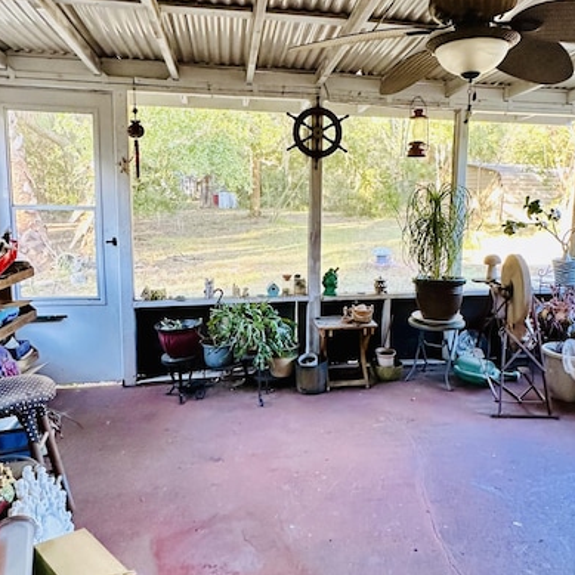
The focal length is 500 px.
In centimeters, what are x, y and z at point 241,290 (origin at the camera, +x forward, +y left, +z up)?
(443, 38, -2)

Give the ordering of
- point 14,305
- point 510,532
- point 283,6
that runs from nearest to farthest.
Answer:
point 510,532 → point 283,6 → point 14,305

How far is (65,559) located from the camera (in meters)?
1.27

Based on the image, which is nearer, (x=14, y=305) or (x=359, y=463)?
(x=359, y=463)

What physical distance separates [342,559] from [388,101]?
345 cm

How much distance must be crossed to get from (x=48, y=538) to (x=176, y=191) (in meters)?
3.15

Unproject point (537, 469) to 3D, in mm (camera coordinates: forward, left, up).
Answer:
(2826, -1441, -1038)

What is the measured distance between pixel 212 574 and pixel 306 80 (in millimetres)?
3500

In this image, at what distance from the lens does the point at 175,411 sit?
3.75 m

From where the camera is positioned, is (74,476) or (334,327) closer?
(74,476)

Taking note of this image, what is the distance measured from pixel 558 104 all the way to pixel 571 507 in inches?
137

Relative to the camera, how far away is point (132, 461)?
3038 mm

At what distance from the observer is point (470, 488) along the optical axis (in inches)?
105

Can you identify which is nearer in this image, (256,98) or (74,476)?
(74,476)

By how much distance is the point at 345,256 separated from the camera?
4.51 m

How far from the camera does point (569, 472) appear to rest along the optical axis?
2.78 metres

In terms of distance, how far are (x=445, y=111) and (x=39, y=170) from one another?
340 cm

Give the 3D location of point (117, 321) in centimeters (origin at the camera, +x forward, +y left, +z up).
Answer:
(422, 137, -27)

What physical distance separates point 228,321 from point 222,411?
703mm

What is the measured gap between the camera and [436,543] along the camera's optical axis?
226cm

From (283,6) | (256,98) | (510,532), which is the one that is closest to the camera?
(510,532)

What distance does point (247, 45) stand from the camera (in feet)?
11.4

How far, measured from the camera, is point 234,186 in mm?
4294
